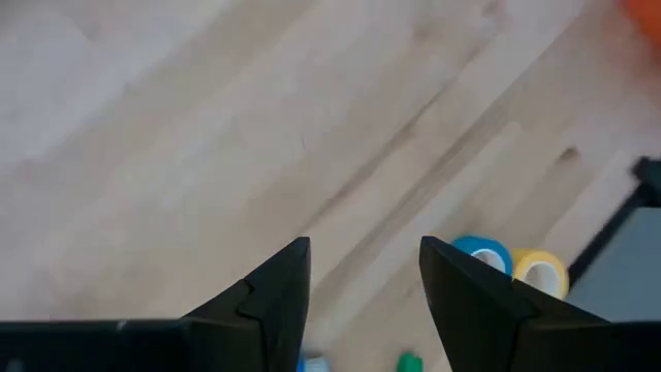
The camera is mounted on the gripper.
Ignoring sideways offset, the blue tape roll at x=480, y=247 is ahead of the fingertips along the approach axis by 18 centimeters.
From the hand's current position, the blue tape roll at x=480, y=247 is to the right.
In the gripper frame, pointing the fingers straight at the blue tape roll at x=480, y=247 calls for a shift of 13 centimeters right and 10 centimeters down.
